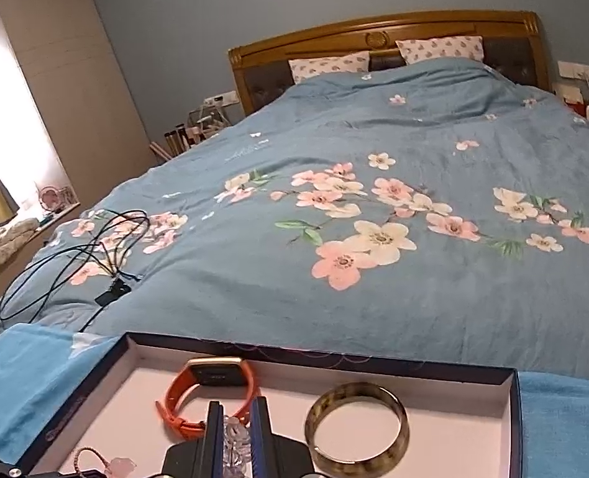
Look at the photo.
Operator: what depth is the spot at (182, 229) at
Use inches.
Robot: 33.1 in
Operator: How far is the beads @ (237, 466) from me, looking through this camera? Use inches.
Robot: 4.5 in
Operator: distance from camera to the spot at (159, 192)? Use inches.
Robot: 44.4 in
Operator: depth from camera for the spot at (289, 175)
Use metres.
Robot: 0.767 m
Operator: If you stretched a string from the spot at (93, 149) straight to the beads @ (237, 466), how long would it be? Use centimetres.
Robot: 271.5 cm
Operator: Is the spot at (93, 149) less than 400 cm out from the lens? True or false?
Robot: true
